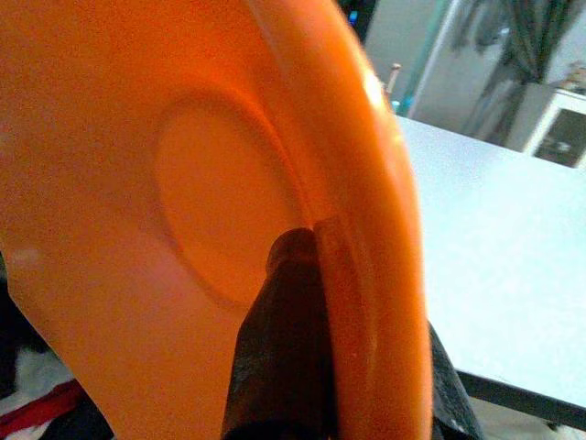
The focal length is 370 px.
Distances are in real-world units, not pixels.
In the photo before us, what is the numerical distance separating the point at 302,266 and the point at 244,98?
57 millimetres

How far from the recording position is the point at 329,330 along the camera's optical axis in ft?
0.203

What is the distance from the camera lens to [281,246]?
8.4cm

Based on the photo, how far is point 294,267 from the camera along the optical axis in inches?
2.79

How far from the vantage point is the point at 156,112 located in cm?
12.7

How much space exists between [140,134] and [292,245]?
8.5 centimetres

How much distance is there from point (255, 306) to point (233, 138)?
6.5 cm

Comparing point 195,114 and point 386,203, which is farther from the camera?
point 195,114

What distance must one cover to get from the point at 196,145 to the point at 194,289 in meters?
0.061

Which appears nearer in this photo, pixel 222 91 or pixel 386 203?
pixel 386 203

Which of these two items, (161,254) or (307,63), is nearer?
(307,63)

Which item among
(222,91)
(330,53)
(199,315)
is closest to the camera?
(330,53)

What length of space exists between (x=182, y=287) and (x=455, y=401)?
118 millimetres

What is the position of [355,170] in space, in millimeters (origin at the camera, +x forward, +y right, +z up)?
(56, 9, 7)

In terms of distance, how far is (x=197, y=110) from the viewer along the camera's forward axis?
119mm

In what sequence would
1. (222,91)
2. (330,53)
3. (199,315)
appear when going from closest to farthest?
(330,53) → (222,91) → (199,315)

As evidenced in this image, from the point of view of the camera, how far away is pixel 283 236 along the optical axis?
8.9 cm

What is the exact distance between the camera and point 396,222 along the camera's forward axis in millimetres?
56

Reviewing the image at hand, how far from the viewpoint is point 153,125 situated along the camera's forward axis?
13.1 centimetres

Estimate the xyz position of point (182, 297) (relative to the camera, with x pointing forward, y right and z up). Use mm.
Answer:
(154, -47, -34)

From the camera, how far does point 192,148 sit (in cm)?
12.9

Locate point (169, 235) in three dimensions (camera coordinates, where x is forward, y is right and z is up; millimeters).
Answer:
(153, -51, -8)

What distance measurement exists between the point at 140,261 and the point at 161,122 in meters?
0.063
